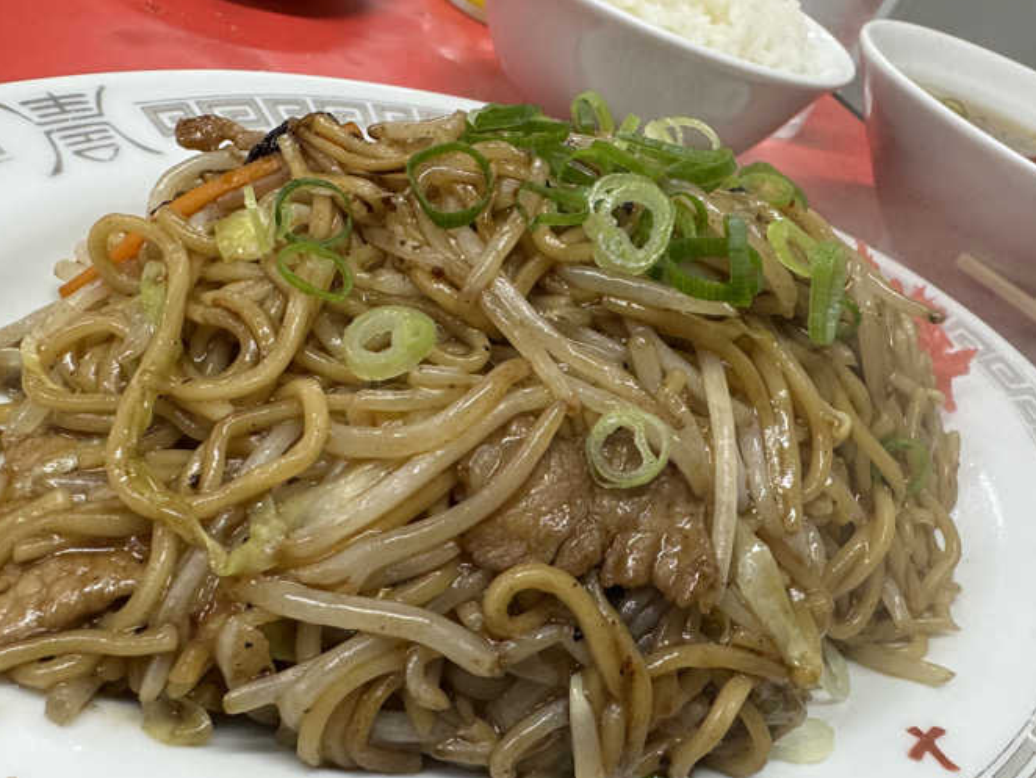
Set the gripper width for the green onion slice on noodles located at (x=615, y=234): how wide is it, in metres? 0.017m
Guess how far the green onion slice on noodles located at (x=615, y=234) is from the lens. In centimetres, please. 22.1cm
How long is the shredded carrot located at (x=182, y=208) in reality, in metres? 0.051m
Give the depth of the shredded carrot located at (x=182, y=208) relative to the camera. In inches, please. 9.0in
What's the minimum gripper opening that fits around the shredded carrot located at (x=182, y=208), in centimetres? 0.4cm
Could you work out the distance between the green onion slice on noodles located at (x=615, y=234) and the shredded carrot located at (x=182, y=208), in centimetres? 8.7cm
